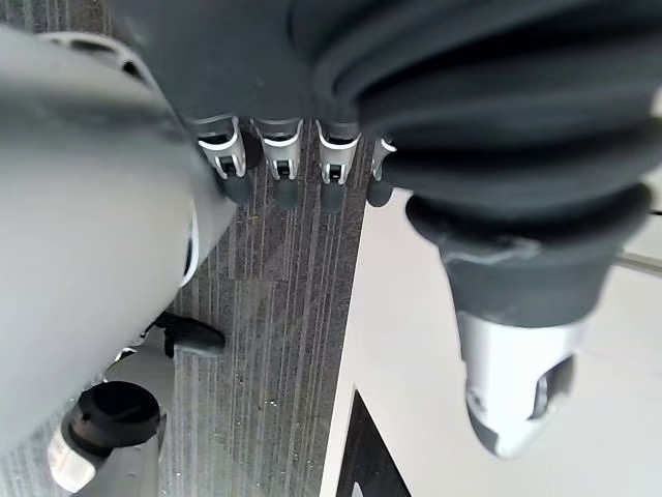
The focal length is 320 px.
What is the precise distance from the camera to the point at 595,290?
0.206ft

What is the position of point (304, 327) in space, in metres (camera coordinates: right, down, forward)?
(-0.073, 0.132, 0.713)

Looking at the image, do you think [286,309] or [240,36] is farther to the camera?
[286,309]

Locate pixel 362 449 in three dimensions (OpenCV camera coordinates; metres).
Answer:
(0.050, 0.362, 0.647)

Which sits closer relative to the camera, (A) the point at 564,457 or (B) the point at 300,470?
(A) the point at 564,457

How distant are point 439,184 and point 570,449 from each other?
10.38 inches

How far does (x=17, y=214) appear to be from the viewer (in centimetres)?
7.0

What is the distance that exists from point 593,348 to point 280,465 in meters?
0.815

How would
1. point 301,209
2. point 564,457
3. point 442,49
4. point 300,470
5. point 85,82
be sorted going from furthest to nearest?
point 300,470
point 301,209
point 564,457
point 85,82
point 442,49

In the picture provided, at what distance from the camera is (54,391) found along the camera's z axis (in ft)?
0.292

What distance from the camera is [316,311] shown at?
706mm

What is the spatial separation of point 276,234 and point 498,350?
1.941ft

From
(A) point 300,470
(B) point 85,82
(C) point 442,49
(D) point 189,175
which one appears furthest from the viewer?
(A) point 300,470

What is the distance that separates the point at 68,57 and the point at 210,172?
0.199ft

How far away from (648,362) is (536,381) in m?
0.182

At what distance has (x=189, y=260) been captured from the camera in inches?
5.64

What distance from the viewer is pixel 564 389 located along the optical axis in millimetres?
83

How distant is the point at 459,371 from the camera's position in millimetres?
356

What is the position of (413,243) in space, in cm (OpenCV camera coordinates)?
(11.0, -3.5, 47.0)

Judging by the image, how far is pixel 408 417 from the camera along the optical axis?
471 millimetres

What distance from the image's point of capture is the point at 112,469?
30.2 cm

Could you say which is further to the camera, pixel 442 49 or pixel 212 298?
pixel 212 298

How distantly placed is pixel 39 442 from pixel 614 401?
982 mm
